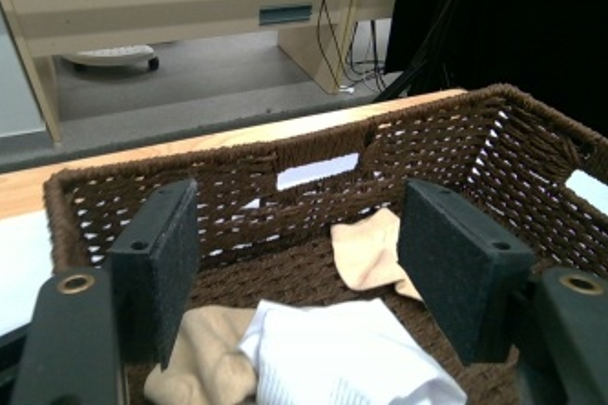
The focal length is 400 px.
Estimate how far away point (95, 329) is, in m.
0.056
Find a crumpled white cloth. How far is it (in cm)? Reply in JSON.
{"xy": [345, 354], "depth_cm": 22.2}
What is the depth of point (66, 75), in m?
1.821
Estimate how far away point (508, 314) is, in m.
0.071
